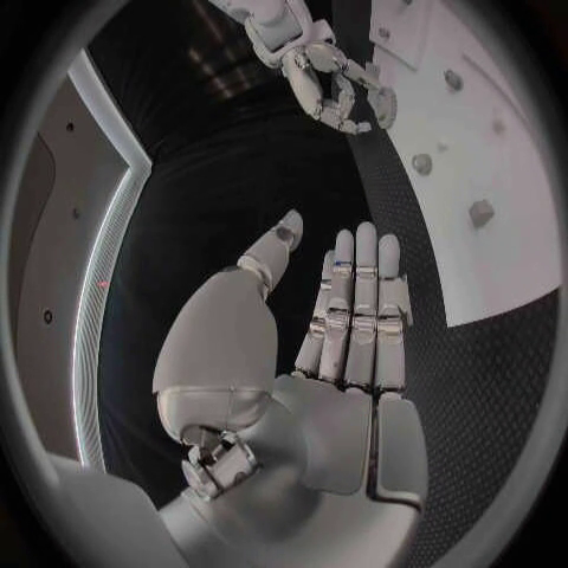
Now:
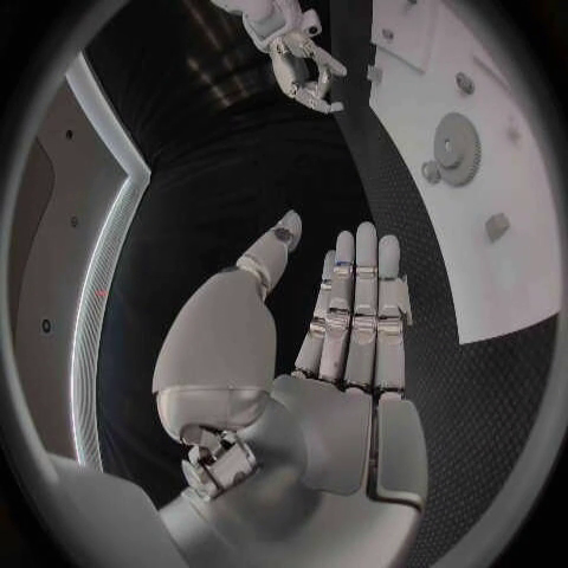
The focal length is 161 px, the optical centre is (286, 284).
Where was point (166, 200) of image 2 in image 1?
[167, 191]
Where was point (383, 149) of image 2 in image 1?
[379, 143]
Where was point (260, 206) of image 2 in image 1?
[261, 198]
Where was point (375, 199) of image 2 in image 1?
[371, 191]
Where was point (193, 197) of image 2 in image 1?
[194, 188]
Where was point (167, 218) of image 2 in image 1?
[168, 209]
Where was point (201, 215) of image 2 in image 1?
[202, 206]
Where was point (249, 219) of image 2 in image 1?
[249, 210]
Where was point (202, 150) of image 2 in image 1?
[204, 142]
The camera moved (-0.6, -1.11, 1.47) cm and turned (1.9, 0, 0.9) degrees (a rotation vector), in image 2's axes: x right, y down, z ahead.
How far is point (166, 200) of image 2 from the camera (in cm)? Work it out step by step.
In image 1: (167, 191)
Lens distortion: too large to triangulate
Depth by eye ≈ 102.9 cm
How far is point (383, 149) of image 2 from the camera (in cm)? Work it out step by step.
In image 1: (379, 143)
Lens distortion: too large to triangulate
Depth by eye ≈ 24.6 cm
